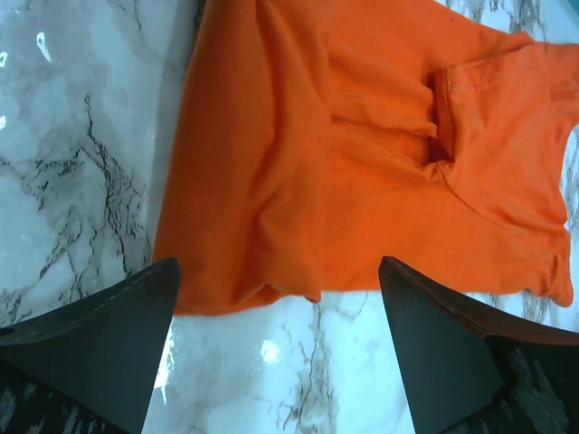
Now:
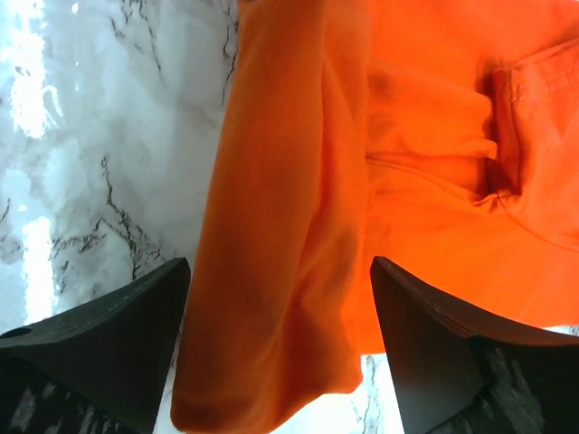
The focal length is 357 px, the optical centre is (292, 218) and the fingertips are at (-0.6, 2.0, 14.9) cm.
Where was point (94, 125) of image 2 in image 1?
[80, 66]
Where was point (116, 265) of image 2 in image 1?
[91, 190]
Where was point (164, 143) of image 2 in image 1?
[141, 90]
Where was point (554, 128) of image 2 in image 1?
[480, 120]
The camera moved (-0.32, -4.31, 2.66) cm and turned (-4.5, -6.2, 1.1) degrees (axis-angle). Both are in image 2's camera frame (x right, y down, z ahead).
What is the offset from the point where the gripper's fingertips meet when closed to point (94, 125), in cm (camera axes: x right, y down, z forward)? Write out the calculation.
Same point in image 1: (80, 66)
Lens distortion: small
With the camera's turn undone = (80, 66) rotated by (4.5, 6.2, -1.1) degrees = (120, 45)
Disparity in y = 45 - 125 = -80 px
Pixels from centre = 45 - 218 = -173 px
Depth = (focal length * move down - pixels from centre * move ahead) / disparity = (357 * (-4.31) - (-173) * 2.66) / (-80) = (-1538.67 - (-460.18)) / (-80) = -1078.49 / (-80) = 13.5 cm
Right of the camera = (x - centre x) * depth / focal length = (94 - 292) * 13.5 / 357 = -7.5 cm
Down from the camera = (y - centre y) * depth / focal length = (125 - 218) * 13.5 / 357 = -3.5 cm
Offset = (right, down, depth) - fingertips = (-7.5, -3.5, 13.5) - (-0.6, 2.0, 14.9) = (-6.9, -5.5, -1.4) cm
Would closing now pinch that exact spot? no
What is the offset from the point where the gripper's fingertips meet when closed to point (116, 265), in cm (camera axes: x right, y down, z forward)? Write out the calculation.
Same point in image 1: (91, 190)
Lens distortion: small
With the camera's turn undone = (91, 190) rotated by (4.5, 6.2, -1.1) degrees = (137, 167)
Disparity in y = 167 - 265 = -98 px
Pixels from centre = 167 - 218 = -51 px
Depth = (focal length * move down - pixels from centre * move ahead) / disparity = (357 * (-4.31) - (-51) * 2.66) / (-98) = (-1538.67 - (-135.66)) / (-98) = -1403.01 / (-98) = 14.3 cm
Right of the camera = (x - centre x) * depth / focal length = (116 - 292) * 14.3 / 357 = -7.0 cm
Down from the camera = (y - centre y) * depth / focal length = (265 - 218) * 14.3 / 357 = 1.9 cm
Offset = (right, down, depth) - fingertips = (-7.0, 1.9, 14.3) - (-0.6, 2.0, 14.9) = (-6.4, -0.1, -0.6) cm
Would closing now pinch that exact spot? no
